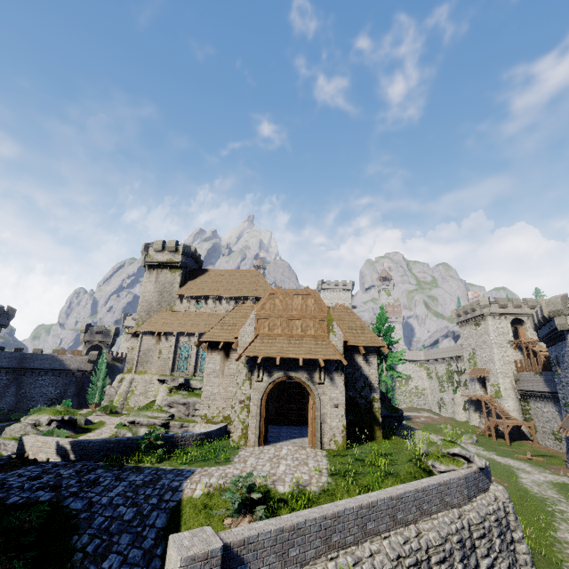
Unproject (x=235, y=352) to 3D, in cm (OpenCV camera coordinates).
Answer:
(-350, 483, 2020)

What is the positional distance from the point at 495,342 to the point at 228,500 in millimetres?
56879

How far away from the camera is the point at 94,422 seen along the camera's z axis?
2742 cm

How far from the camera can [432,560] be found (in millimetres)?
9570

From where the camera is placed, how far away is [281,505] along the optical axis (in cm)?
960

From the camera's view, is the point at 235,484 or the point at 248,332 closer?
the point at 235,484

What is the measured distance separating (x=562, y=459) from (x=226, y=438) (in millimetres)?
42895

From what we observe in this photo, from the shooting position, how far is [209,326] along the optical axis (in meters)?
39.1

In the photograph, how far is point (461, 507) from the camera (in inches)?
465

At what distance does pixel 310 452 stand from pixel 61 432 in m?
20.2

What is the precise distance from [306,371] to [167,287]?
33920 millimetres

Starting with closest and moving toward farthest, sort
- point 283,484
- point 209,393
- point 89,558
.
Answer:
point 89,558, point 283,484, point 209,393

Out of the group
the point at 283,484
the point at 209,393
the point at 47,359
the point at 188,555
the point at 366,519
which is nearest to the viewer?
the point at 188,555

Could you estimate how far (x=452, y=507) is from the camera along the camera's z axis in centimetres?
1151

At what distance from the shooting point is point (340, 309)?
22.2 metres

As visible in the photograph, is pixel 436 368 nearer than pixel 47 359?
No

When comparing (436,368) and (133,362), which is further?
(436,368)

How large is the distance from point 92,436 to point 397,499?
24.1 meters

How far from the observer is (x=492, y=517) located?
474 inches

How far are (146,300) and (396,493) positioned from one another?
42.3 m

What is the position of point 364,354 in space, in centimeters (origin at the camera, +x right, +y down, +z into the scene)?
(539, 473, 1928)

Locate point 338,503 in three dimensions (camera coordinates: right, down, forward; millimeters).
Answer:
(1716, 6993, 9078)

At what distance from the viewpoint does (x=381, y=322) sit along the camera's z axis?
3075 centimetres
